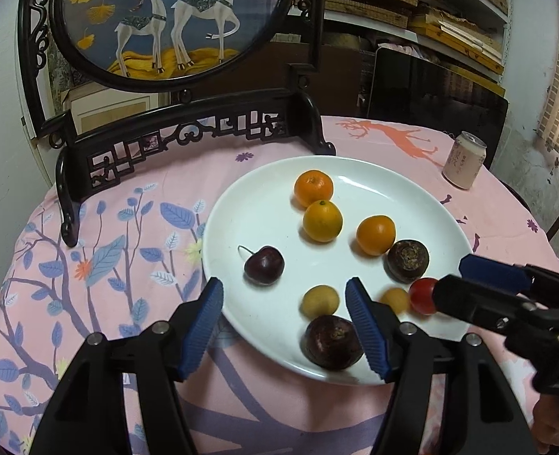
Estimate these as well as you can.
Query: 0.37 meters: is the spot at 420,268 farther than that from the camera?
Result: Nope
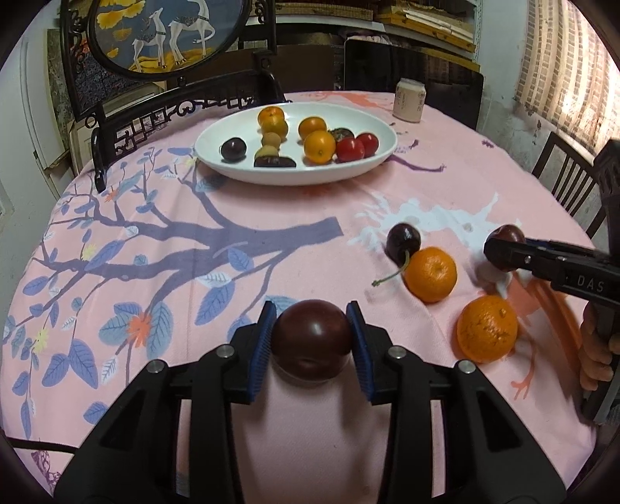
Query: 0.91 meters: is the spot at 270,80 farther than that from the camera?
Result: Nope
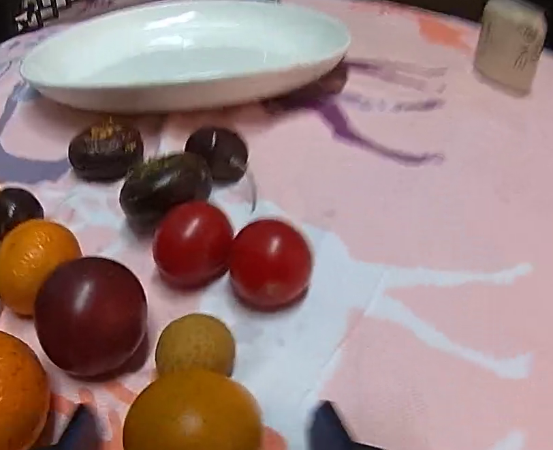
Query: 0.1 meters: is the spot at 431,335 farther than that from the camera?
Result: Yep
